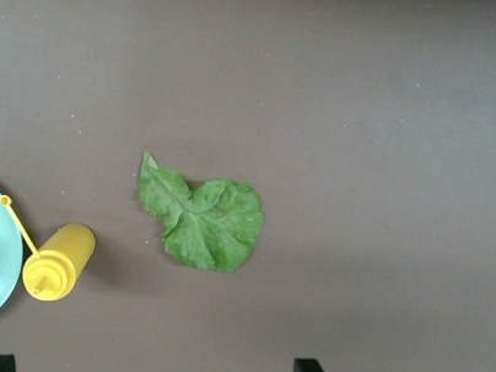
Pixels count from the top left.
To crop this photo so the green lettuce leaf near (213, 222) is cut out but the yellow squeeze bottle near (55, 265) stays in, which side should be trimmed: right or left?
Right

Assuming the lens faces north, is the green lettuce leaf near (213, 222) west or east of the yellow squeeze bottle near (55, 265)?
East

